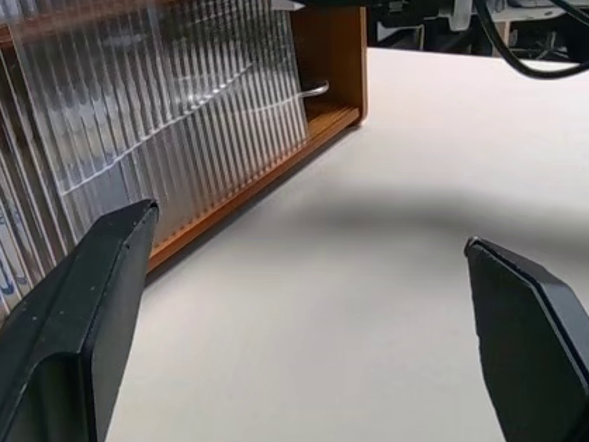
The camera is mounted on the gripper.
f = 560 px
greater camera distance (the spot at pixel (48, 34), the spot at pixel (34, 431)): The spot at pixel (48, 34).
greater camera distance (the spot at pixel (92, 186), the spot at pixel (124, 261)): The spot at pixel (92, 186).
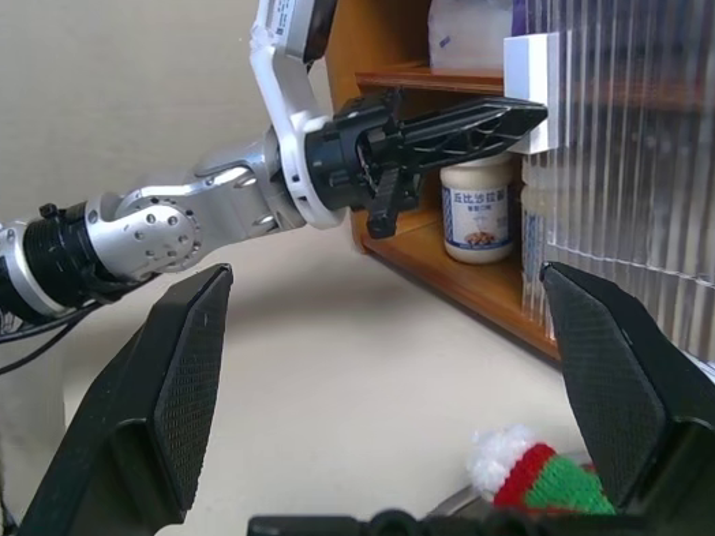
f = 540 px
greater camera distance (the spot at pixel (269, 29), the spot at pixel (78, 21)): The spot at pixel (78, 21).
greater camera distance (the spot at pixel (472, 277), the spot at pixel (710, 150)): The spot at pixel (472, 277).
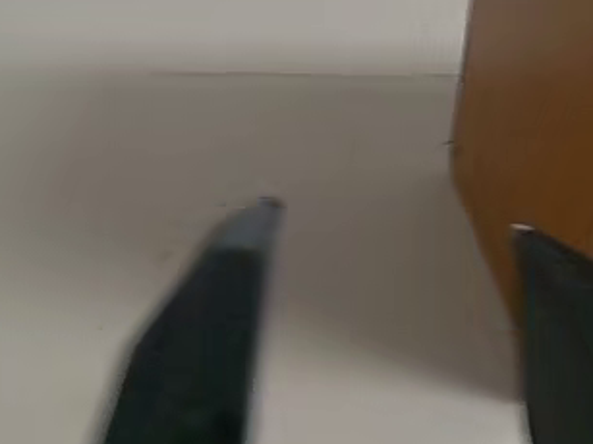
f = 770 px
greater camera distance (the spot at pixel (190, 336), the spot at pixel (499, 292)): The spot at pixel (499, 292).
greater camera distance (the spot at pixel (161, 375), the spot at pixel (8, 207)): The spot at pixel (8, 207).
